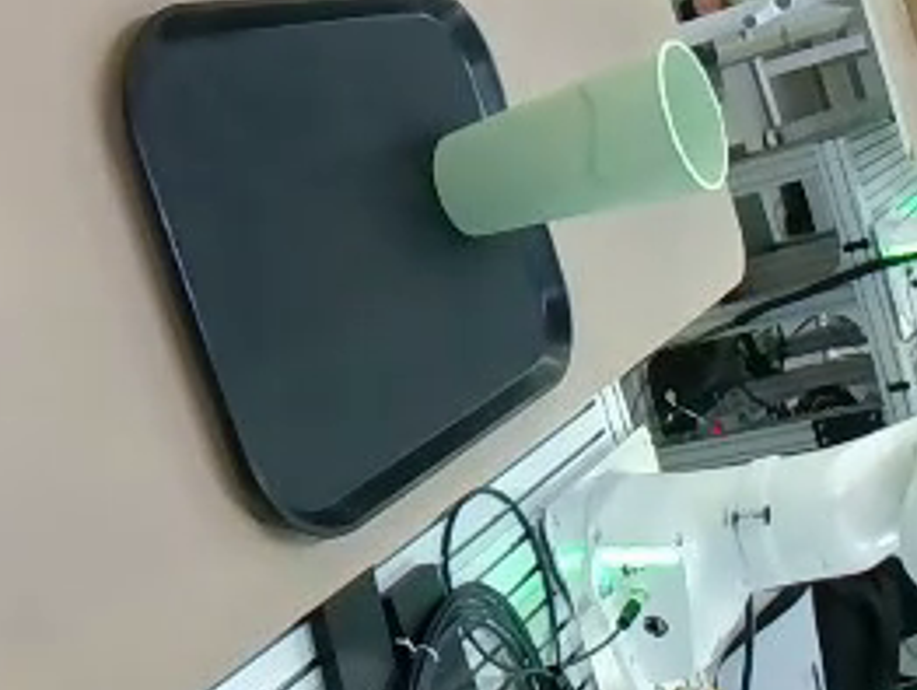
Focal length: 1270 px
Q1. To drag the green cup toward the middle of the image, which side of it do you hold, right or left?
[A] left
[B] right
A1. A

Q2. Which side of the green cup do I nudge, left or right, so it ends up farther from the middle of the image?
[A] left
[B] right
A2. A

